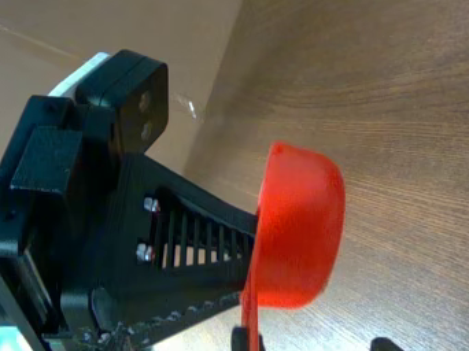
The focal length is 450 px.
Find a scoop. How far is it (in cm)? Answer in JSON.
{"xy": [302, 200], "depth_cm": 14.4}
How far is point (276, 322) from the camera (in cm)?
40.0
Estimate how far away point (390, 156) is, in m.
0.331
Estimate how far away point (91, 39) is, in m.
0.761
